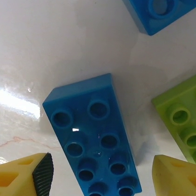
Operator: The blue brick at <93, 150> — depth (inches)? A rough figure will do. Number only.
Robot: 3
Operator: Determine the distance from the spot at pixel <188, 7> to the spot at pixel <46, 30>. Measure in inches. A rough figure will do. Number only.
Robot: 2
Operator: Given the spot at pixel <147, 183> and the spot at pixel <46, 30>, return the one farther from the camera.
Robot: spot at pixel <147, 183>
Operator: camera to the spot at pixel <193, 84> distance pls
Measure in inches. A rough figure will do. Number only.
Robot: 3
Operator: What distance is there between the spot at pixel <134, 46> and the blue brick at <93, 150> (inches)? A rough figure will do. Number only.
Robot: 2
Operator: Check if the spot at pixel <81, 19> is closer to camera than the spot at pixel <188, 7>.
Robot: No
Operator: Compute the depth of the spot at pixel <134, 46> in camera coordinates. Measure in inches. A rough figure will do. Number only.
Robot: 3
